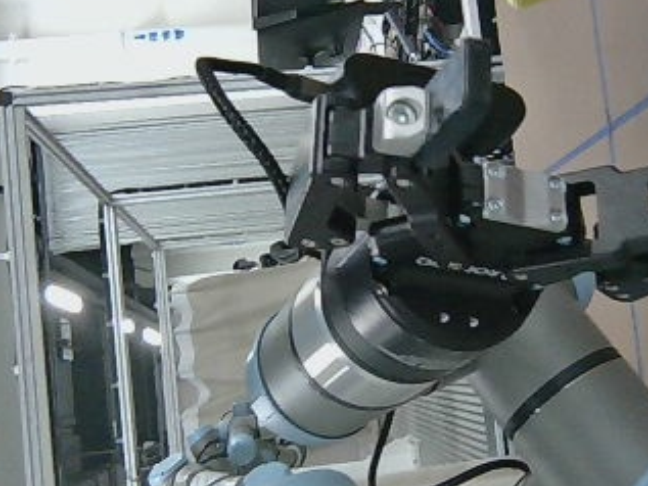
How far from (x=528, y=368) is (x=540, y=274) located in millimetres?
117

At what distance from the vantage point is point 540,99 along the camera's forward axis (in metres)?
1.261

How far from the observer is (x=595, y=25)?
1.033 m

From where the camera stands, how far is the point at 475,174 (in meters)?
0.366

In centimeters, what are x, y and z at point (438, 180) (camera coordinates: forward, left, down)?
(35.1, -4.3, -2.3)

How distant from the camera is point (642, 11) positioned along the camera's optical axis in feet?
2.962

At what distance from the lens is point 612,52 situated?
0.992 meters

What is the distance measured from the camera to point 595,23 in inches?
40.65

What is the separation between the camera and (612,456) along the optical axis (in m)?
0.462

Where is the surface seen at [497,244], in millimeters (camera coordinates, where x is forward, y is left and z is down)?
(372, -69, 0)

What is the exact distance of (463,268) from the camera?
37.6 centimetres

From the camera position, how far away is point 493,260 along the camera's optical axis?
0.376m

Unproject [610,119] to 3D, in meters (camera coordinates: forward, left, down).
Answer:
(1.018, -0.313, -0.136)
